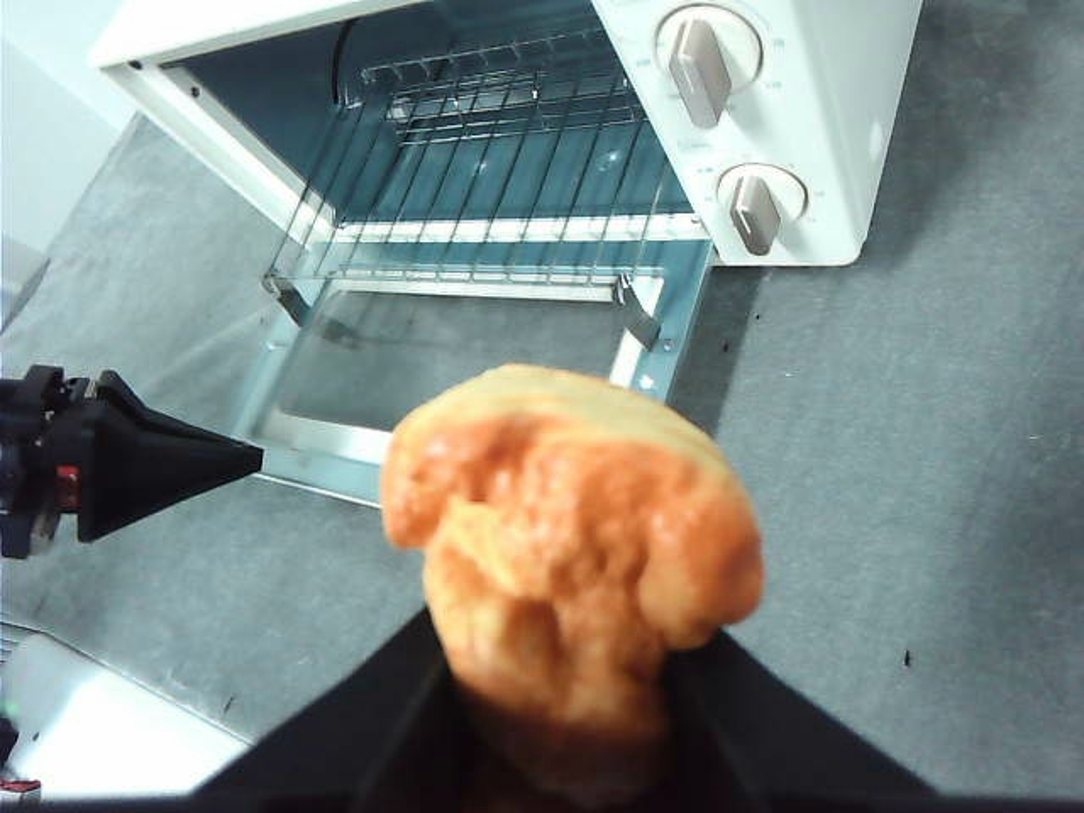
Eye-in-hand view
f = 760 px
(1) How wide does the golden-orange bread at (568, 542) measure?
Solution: around 1.5 inches
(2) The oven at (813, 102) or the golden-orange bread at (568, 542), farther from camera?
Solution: the oven
